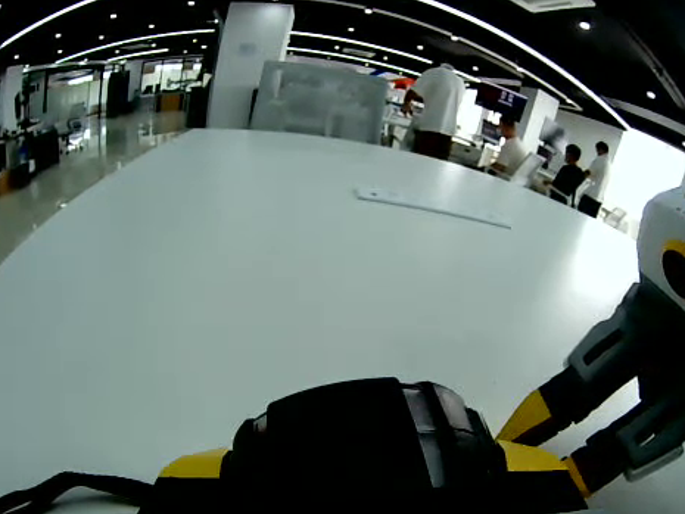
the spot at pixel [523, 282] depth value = 30.7 centimeters.
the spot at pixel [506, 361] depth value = 19.6 centimeters.
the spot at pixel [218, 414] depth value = 13.7 centimeters.
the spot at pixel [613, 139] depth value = 415.6 centimeters.
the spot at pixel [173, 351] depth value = 16.5 centimeters.
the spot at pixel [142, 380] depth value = 14.3 centimeters.
